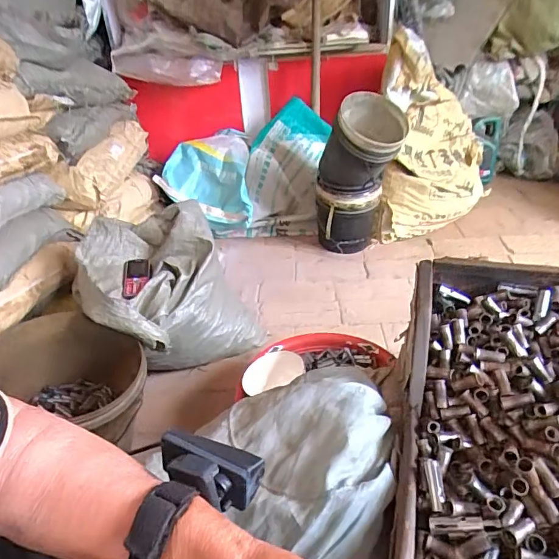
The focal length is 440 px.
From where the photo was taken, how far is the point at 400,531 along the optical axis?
1.040ft

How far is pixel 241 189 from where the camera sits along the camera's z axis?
1525 mm

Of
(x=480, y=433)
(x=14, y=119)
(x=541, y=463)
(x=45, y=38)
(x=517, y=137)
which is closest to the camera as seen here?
(x=541, y=463)

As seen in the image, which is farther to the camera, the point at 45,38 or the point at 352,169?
the point at 352,169

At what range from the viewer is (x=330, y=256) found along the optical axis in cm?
157.6

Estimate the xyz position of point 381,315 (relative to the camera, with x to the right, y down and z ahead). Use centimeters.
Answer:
(29.2, 10.4, 125.2)

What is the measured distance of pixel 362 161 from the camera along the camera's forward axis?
1288 mm

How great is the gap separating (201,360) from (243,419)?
2.216ft

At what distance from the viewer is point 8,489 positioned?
0.919ft

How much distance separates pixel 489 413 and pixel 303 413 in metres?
0.16

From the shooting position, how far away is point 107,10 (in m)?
1.42

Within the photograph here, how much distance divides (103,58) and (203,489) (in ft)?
5.21

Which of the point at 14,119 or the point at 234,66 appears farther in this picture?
the point at 234,66

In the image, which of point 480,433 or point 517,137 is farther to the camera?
point 517,137

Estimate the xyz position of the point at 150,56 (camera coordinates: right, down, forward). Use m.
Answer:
(-0.406, -0.701, 1.378)

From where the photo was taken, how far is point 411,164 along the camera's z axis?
1.64m

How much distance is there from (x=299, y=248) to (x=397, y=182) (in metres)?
0.42

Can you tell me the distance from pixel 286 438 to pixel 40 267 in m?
0.89

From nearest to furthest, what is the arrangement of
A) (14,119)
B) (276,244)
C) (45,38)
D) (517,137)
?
(14,119), (45,38), (276,244), (517,137)

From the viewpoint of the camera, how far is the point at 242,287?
1374 millimetres

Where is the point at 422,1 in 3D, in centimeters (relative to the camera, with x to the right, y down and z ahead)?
(60.2, -117.2, 184.5)

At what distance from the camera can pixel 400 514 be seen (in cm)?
32.5

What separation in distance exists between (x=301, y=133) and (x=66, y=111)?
0.79 metres
